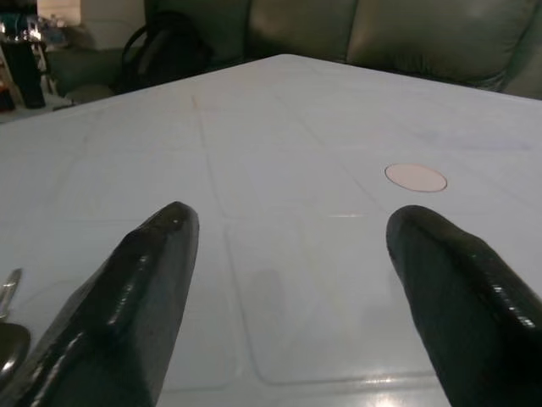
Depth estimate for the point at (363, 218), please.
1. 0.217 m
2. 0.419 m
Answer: 1
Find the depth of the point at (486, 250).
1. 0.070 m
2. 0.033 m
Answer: 1
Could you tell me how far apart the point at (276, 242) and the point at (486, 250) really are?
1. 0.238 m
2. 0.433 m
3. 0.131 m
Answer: 3
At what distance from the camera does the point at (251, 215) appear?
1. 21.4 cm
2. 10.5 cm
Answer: 1
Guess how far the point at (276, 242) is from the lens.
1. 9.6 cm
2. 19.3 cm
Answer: 2
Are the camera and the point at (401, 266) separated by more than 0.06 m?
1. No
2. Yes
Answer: 2
